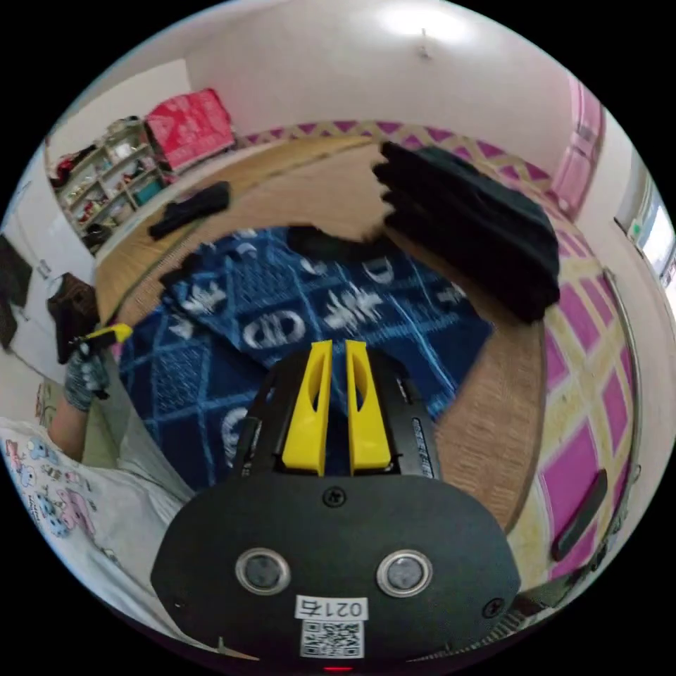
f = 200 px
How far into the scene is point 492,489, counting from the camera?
6.1 in.
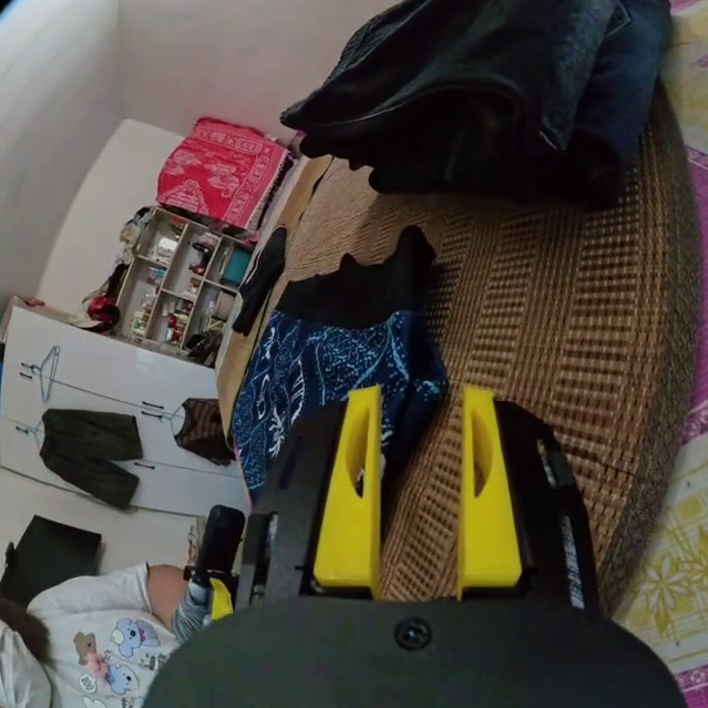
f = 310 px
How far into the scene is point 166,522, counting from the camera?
97.7 in.
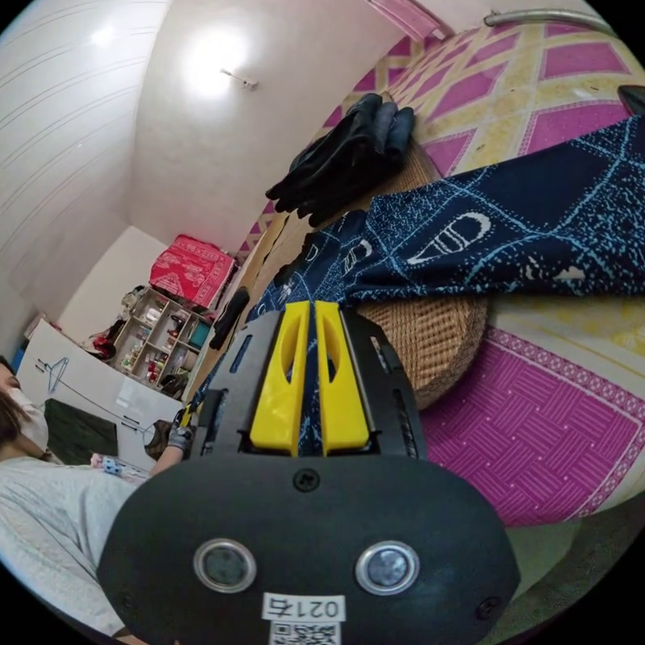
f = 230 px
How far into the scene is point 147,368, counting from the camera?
103.7 in.
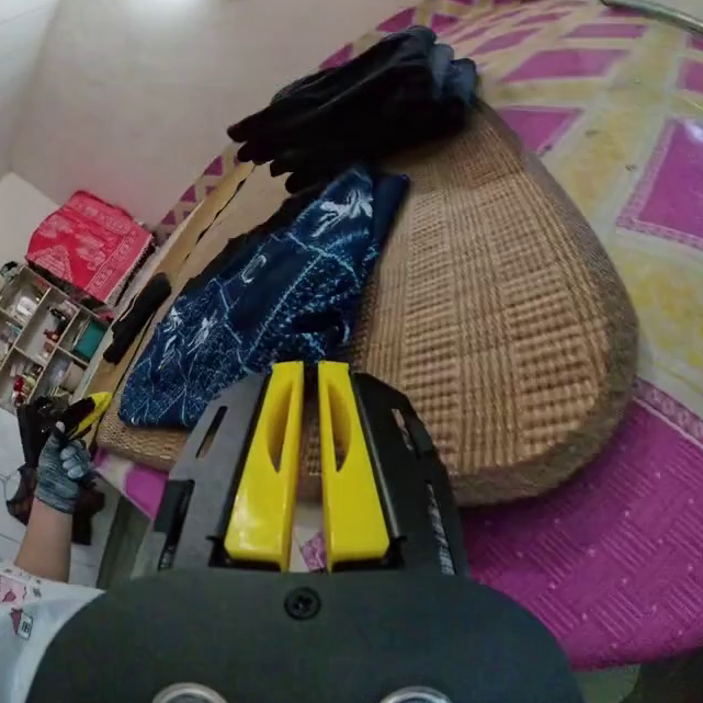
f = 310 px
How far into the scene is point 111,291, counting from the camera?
93.5 in.
